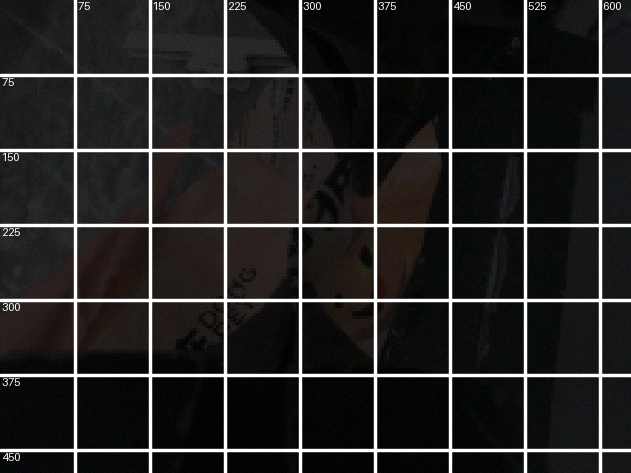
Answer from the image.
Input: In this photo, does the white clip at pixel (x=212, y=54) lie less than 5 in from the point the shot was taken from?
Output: no
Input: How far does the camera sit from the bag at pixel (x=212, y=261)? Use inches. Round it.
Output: 6 in
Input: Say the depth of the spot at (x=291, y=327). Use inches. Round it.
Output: 4 in
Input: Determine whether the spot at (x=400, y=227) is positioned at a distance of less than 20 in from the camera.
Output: yes
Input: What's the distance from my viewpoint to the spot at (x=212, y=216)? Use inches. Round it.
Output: 7 in
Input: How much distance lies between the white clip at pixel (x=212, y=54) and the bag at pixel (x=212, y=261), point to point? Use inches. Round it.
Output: 8 in
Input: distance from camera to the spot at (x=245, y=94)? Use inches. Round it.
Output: 12 in
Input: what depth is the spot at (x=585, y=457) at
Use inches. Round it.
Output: 10 in
